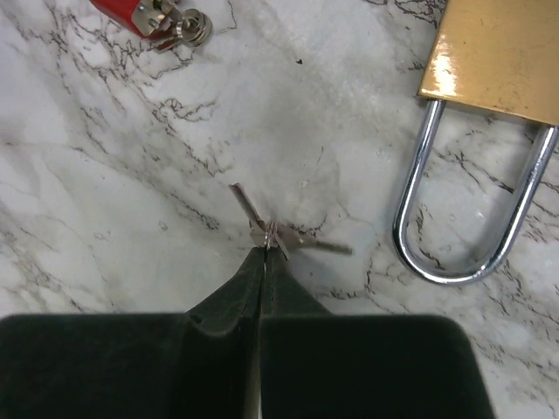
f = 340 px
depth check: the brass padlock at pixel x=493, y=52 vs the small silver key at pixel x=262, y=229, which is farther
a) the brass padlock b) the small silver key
b
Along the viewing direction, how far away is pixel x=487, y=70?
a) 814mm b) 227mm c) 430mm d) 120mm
d
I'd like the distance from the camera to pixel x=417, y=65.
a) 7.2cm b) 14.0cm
b
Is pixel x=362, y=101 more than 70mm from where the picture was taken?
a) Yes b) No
a
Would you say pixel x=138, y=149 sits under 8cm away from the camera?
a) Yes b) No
b
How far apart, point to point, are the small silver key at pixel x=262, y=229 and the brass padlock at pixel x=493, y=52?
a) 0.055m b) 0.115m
b
